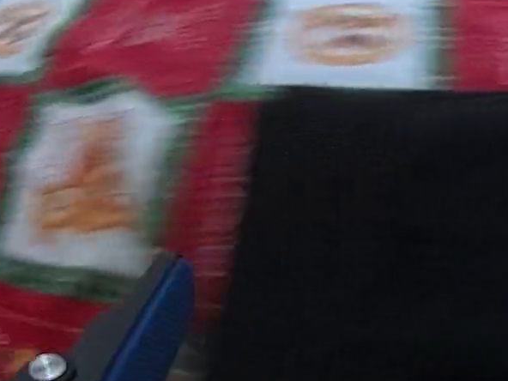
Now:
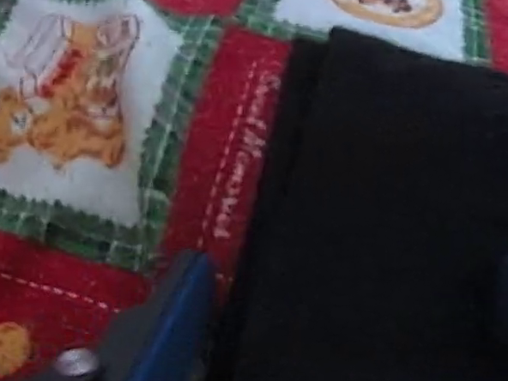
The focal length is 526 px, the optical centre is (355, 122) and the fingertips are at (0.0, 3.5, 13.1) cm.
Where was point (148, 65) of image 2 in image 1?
[148, 147]
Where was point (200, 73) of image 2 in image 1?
[190, 145]
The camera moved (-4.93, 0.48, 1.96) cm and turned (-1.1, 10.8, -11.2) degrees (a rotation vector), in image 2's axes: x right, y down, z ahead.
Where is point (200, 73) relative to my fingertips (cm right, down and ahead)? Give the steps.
In image 1: (190, 145)
Lens distortion: small
With the camera's turn undone = (190, 145) rotated by (1.1, -10.8, 11.2) degrees = (73, 91)
Parallax in x = 73 - 200 = -127 px
Pixels from centre = 73 - 355 = -282 px
Depth = (focal length * move right - pixels from centre * move ahead) / parallax = (526 * (-4.93) - (-282) * 1.96) / (-127) = (-2593.18 - (-552.72)) / (-127) = -2040.46 / (-127) = 16.1 cm
Right of the camera ≈ -4.9 cm
Down from the camera ≈ -1.5 cm
Offset = (right, down, depth) - fingertips = (-4.9, -1.5, 16.1) - (0.0, 3.5, 13.1) = (-4.9, -5.0, 3.0) cm
Between the fingers? no
